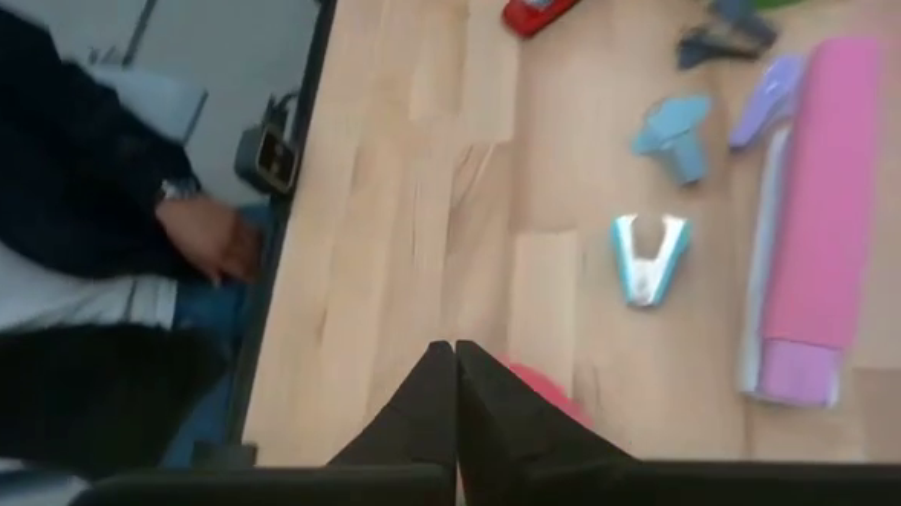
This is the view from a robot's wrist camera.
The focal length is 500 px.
Q: With the gripper held still, toward which side of the image should the light blue stapler remover at pixel (667, 139) be moved to come in line with it?
A: Left
Q: Does the purple staple remover at pixel (770, 106) show up to the left of the hand in the frame?
A: No
